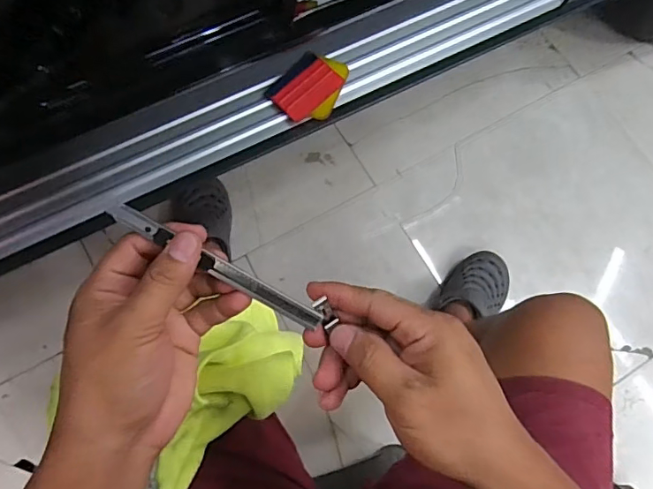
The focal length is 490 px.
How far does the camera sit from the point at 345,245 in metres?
1.04

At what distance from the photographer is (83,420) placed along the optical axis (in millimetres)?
232

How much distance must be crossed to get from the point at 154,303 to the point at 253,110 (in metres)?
0.51

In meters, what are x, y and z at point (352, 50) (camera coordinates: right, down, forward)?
(0.039, -0.296, 0.749)

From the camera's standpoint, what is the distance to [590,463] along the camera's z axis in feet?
1.49

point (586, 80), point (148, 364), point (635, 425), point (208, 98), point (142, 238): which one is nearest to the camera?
point (148, 364)

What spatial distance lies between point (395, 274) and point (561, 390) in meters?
0.59

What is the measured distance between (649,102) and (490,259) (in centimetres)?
61.6

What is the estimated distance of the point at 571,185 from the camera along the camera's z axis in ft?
3.65

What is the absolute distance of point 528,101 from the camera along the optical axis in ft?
3.83

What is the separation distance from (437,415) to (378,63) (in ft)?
2.02

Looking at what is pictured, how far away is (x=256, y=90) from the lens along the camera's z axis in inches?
27.39

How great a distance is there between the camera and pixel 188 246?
26.7 centimetres

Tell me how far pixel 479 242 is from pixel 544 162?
0.827 ft

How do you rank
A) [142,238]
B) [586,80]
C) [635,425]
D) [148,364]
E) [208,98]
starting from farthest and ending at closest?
[586,80], [635,425], [208,98], [142,238], [148,364]

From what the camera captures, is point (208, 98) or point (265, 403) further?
point (208, 98)

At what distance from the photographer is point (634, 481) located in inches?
37.80

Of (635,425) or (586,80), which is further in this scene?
(586,80)

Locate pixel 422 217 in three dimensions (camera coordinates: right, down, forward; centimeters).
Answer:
(20.6, -5.8, 105.9)

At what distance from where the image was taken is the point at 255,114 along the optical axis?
2.326 feet

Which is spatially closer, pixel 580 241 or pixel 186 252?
pixel 186 252

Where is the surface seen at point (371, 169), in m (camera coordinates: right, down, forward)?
(0.098, -0.166, 1.077)

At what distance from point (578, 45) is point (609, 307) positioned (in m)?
0.65
